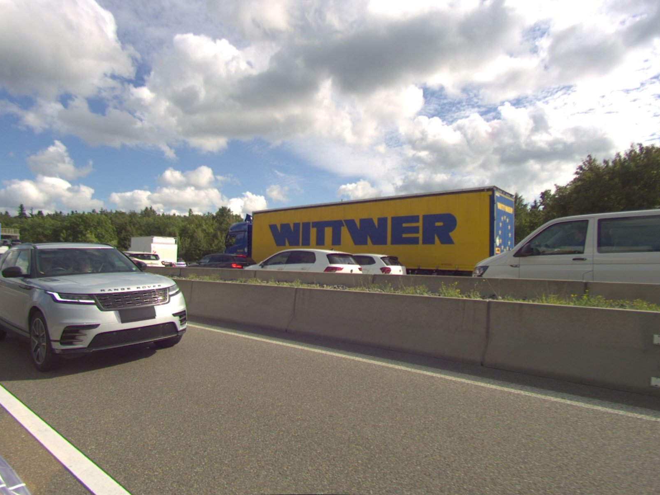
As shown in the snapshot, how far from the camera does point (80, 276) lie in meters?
7.10

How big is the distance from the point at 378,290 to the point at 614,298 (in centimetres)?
342

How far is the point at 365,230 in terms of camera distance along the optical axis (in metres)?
18.8

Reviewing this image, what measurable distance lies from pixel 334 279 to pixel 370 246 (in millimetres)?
10175

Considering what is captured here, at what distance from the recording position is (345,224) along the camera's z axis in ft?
64.3

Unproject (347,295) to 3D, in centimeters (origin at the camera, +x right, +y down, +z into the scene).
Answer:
(29, 78, 688)

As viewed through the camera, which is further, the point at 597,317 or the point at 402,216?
the point at 402,216

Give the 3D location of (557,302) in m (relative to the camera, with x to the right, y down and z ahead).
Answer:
(2.82, 0.67, 5.28)

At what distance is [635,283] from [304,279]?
5.88 meters

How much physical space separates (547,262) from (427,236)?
9.60m

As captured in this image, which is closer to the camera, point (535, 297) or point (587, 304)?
point (587, 304)

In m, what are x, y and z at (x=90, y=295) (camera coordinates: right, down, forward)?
(-4.23, 0.82, 7.09)

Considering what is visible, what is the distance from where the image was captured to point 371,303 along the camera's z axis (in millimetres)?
6544

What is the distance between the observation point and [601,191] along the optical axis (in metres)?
29.1

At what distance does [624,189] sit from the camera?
28.0 meters

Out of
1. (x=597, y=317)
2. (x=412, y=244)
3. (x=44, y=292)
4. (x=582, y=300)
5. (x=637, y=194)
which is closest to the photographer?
(x=597, y=317)

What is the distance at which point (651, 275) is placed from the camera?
6.49m

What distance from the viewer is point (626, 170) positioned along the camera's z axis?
2916 centimetres

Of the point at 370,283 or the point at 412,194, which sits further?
the point at 412,194

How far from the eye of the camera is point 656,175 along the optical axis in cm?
2865

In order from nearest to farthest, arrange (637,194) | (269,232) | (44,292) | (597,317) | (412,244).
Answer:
(597,317)
(44,292)
(412,244)
(269,232)
(637,194)

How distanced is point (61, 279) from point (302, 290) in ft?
13.8

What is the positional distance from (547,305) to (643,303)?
1038mm
